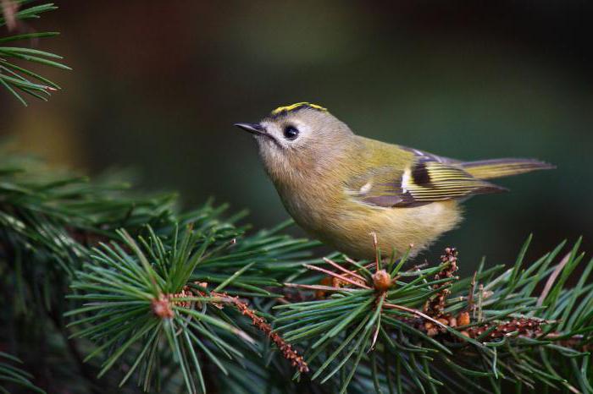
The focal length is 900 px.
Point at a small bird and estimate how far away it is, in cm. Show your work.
Position in the image: (367, 183)
Opposite edges: (237, 125), (550, 168)
Span in pixels = √((550 − 237)² + (168 − 125)²) = 316 px
Physical span ≈ 8.7 cm
Distance = focal length × physical span / span in pixels = 900 × 8.7 / 316 = 24.8 cm
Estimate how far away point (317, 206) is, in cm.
22.8
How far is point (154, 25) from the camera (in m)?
0.336
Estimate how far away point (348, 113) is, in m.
0.307
